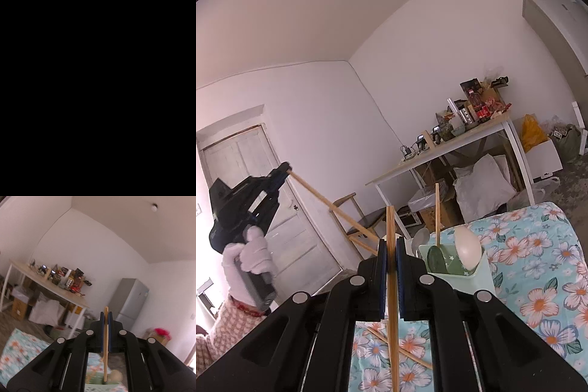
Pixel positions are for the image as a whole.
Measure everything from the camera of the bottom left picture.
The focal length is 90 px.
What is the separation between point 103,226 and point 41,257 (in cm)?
192.9

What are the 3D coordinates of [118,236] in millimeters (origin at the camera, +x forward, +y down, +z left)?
(2420, -1796, -612)

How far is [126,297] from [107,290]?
2.040 feet

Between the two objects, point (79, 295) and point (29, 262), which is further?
point (29, 262)

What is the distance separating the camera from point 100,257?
91.44 inches

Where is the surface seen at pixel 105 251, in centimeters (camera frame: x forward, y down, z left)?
(234.9, -115.7, -20.1)

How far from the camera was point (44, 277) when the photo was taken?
1.182 m

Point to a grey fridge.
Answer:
(130,301)

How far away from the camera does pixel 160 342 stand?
1.162m

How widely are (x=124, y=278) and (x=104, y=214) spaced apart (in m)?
1.914

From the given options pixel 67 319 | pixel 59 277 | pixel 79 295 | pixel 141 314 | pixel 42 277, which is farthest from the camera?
pixel 141 314

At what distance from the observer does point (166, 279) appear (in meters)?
1.936

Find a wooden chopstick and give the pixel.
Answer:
(105, 346)

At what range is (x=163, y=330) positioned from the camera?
1303 mm

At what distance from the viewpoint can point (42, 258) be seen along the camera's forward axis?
1883 mm

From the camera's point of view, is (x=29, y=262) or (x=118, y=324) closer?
(x=118, y=324)

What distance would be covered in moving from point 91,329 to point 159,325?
211.3cm

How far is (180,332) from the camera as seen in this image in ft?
3.599

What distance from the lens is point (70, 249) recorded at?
2071 millimetres
